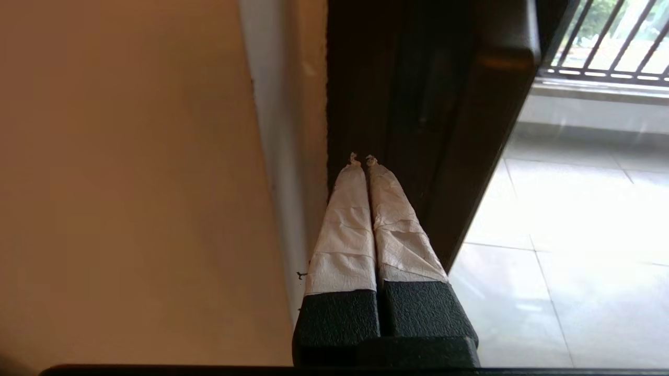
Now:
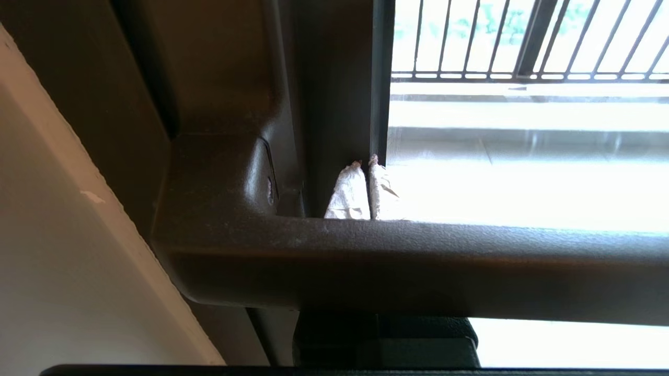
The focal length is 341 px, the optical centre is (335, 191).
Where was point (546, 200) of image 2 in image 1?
[568, 192]
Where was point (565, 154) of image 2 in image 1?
[590, 150]
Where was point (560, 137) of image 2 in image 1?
[587, 133]
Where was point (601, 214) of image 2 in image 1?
[620, 211]
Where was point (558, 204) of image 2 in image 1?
[579, 198]
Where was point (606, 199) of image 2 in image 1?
[627, 196]
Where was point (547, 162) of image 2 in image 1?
[571, 156]
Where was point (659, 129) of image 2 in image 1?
out of view
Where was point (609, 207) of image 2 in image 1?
[629, 204]
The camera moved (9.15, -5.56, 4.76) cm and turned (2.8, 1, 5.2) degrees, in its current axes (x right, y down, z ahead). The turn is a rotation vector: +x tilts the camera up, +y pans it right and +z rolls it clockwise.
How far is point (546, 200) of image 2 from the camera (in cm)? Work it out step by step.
Match in image 1: (568, 192)
Lens distortion: small
Corrected for the turn = (568, 192) rotated by (-2.8, -1, -5.2) degrees = (559, 188)
Parallax in x = 559 − 546 = 13 px
Pixels from centre = 559 − 335 = 224 px
Depth = (focal length × move right − pixels from centre × move ahead) / parallax = (341 × 9.15 − 224 × 4.76) / 13 = (3120.15 − 1066.24) / 13 = 2053.91 / 13 = 158.0 cm
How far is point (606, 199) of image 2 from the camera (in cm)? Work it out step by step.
Match in image 1: (627, 196)
Lens distortion: small
Corrected for the turn = (627, 196) rotated by (-2.8, -1, -5.2) degrees = (617, 187)
Parallax in y = 187 − 199 = -12 px
Pixels from centre = 187 − 191 = -4 px
Depth = (focal length × move down − pixels from centre × move ahead) / parallax = (341 × (-5.56) − (-4) × 4.76) / (-12) = (-1895.96 − (-19.04)) / (-12) = -1876.92 / (-12) = 156.4 cm
